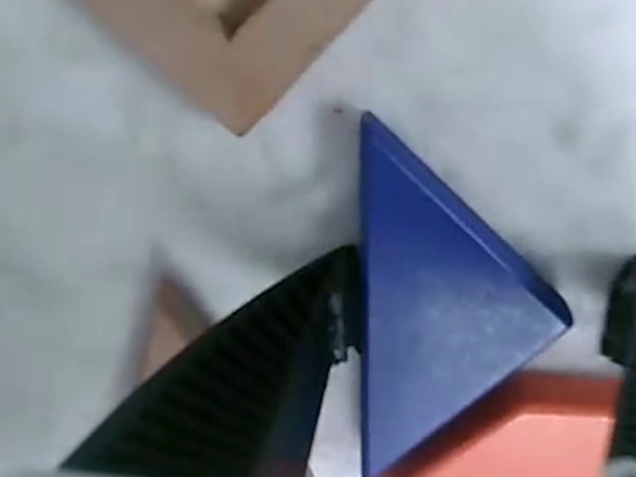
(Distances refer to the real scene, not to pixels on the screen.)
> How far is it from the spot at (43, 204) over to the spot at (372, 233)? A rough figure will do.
0.05 m.
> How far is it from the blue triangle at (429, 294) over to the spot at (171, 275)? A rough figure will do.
0.04 m.
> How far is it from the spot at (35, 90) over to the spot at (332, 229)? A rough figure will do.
0.05 m.
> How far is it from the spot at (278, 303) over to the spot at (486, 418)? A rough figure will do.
0.04 m.
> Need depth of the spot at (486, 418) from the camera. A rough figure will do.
0.12 m.
